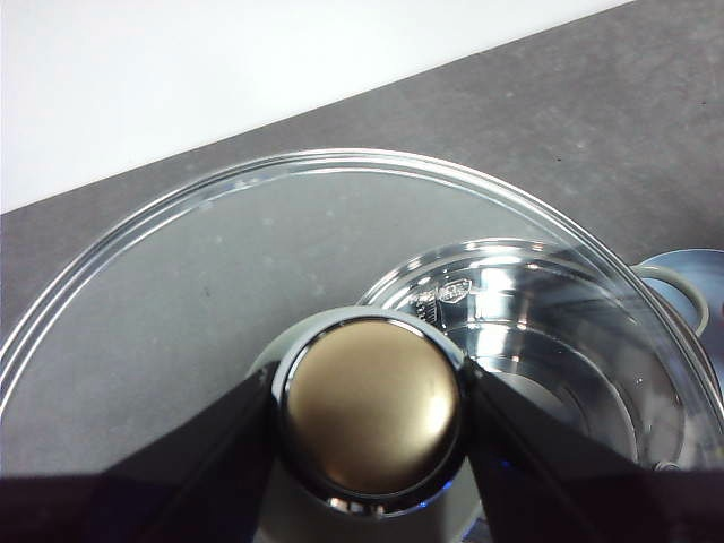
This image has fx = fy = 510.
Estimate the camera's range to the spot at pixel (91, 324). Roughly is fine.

58 centimetres.

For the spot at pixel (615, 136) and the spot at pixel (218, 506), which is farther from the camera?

The spot at pixel (615, 136).

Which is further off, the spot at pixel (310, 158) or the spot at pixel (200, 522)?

The spot at pixel (310, 158).

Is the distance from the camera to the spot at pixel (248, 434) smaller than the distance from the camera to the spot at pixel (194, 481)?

No.

